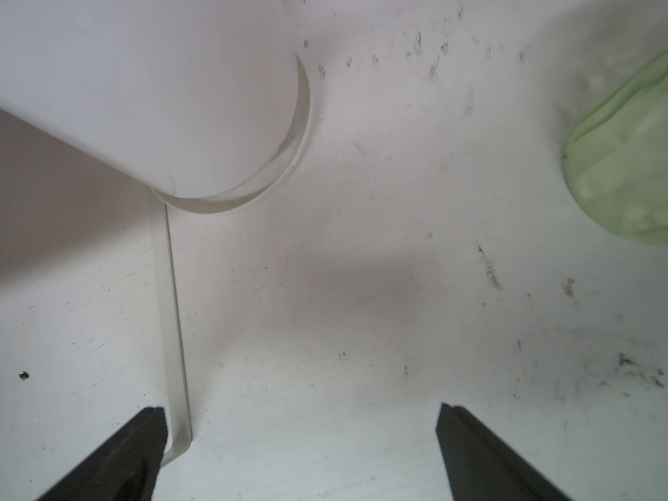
- offset from gripper axis to the green jar: Right by 12.7 cm and up by 7.3 cm.
